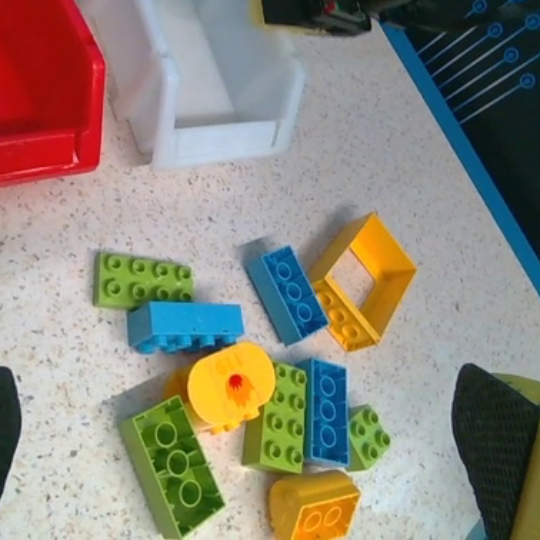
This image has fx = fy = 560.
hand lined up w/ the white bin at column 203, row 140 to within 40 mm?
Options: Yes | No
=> No
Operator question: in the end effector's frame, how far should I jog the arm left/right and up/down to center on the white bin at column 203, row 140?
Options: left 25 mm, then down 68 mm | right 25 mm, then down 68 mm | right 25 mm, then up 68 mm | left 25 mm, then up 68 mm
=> left 25 mm, then down 68 mm
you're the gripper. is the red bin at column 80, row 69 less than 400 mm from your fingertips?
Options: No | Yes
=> Yes
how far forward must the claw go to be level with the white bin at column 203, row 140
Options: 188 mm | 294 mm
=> 294 mm
